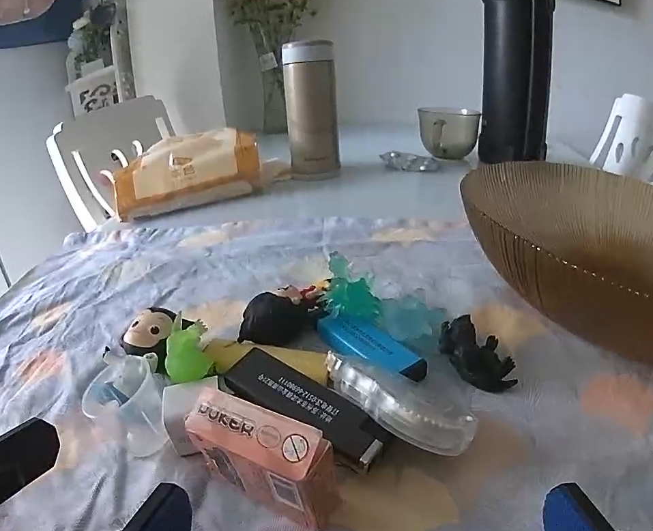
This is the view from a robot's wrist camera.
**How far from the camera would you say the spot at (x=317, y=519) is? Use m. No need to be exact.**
About 0.13 meters

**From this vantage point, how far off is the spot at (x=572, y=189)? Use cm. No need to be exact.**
About 34 centimeters

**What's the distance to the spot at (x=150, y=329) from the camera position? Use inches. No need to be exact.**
About 9 inches

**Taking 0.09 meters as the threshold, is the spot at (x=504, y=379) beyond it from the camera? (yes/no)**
Yes

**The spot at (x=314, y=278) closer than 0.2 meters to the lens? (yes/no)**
No

